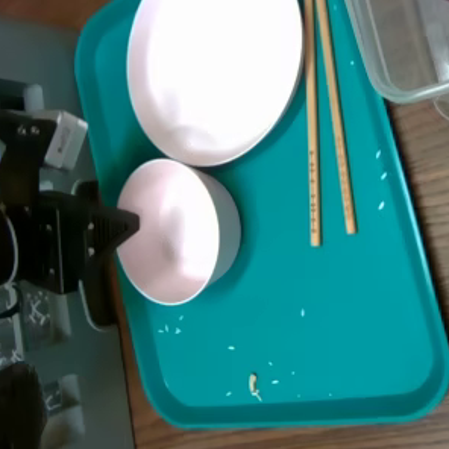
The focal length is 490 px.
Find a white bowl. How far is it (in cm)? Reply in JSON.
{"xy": [178, 255], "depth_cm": 45.4}
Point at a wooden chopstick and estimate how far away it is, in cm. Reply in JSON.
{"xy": [335, 103], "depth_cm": 36.8}
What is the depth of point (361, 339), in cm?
37.0
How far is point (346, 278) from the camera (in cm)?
37.4
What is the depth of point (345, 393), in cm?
38.0
